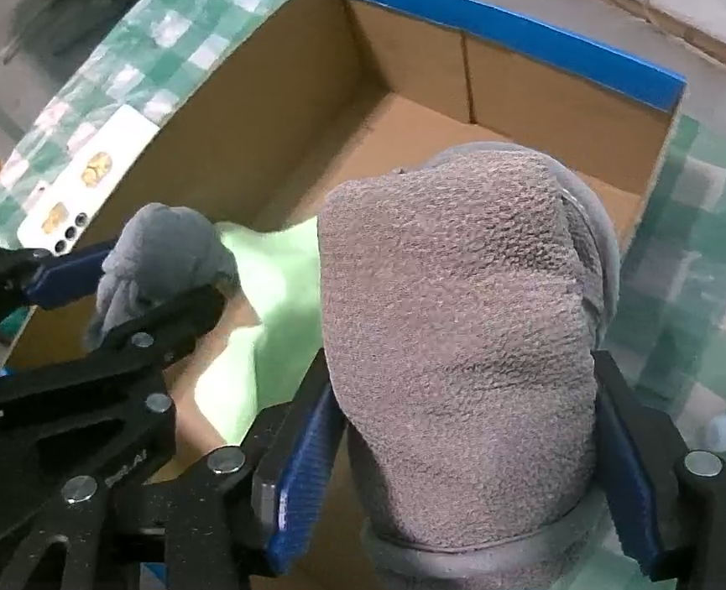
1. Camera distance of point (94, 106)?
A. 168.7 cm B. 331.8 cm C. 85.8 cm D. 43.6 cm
D. 43.6 cm
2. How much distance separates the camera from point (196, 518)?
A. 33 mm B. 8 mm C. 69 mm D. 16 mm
C. 69 mm
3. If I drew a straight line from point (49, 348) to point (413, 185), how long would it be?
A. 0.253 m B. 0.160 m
A. 0.253 m
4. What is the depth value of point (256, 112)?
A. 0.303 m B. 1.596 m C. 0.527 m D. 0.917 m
A. 0.303 m
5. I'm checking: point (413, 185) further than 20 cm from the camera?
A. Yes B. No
B. No
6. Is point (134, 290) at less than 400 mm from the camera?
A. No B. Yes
B. Yes
